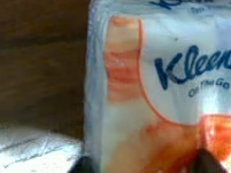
* **3D distance between the spot at [221, 127] and the orange-and-white Kleenex tissue pack near [203, 64]:** 1.6 centimetres
* **camera range to the spot at [29, 157]:** 11.4 centimetres
* **viewer distance to the orange-and-white Kleenex tissue pack near [203, 64]:** 7.9 centimetres
* **real distance the spot at [0, 125] to the spot at [140, 13]:** 5.5 centimetres
* **est. distance the spot at [222, 88] to the spot at [108, 156]:** 2.9 centimetres
* **the spot at [140, 13] z distance from camera:** 8.1 centimetres
